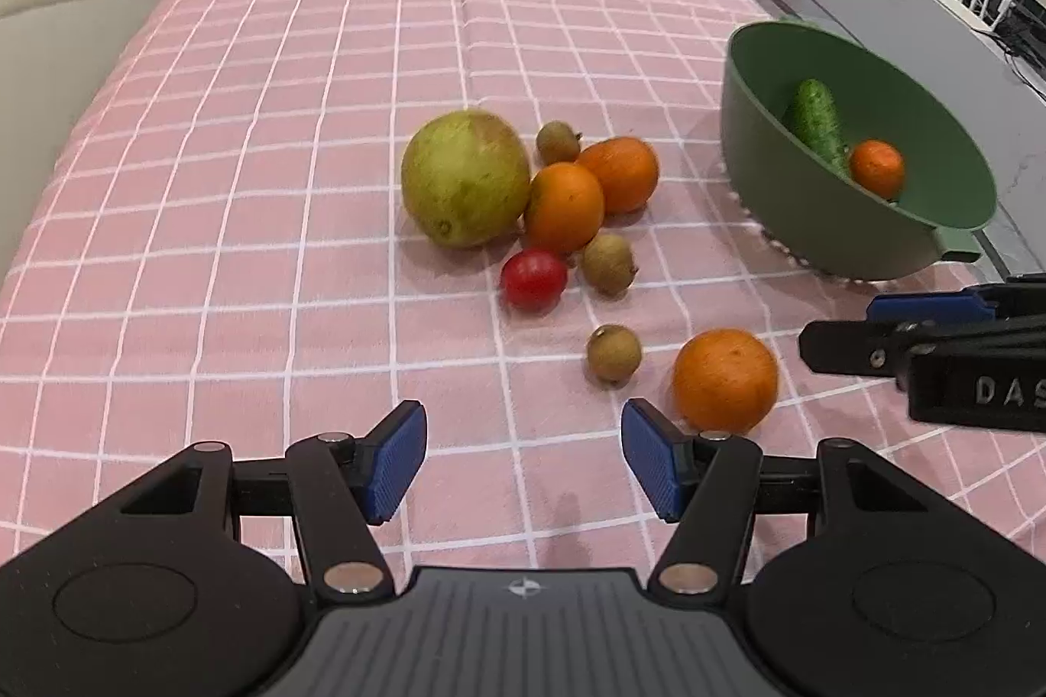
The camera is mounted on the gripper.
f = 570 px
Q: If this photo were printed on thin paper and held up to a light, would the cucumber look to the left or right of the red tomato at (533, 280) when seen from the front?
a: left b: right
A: b
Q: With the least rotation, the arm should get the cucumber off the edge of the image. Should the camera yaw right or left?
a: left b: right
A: a
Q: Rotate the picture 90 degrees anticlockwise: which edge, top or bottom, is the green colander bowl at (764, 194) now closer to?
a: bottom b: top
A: b
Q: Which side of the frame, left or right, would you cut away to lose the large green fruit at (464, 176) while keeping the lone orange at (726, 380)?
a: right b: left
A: b
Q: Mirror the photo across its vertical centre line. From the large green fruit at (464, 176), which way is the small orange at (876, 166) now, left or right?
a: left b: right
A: a
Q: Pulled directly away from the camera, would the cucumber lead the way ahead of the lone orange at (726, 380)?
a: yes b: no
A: a
